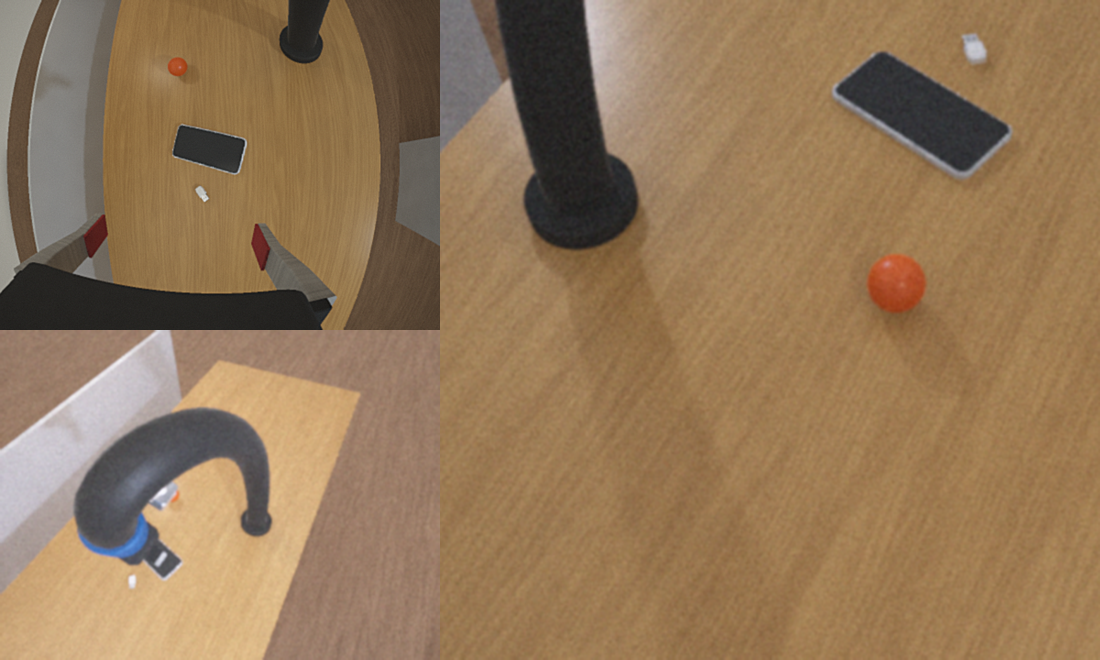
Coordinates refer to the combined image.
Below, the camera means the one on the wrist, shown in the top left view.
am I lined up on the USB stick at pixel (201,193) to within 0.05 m no
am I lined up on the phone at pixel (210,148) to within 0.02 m no
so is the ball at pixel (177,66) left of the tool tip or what yes
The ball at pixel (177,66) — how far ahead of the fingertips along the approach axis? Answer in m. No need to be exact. 0.32 m
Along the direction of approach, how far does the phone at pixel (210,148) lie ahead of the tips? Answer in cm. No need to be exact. 28 cm
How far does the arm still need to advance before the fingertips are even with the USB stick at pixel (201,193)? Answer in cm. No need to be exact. 27 cm
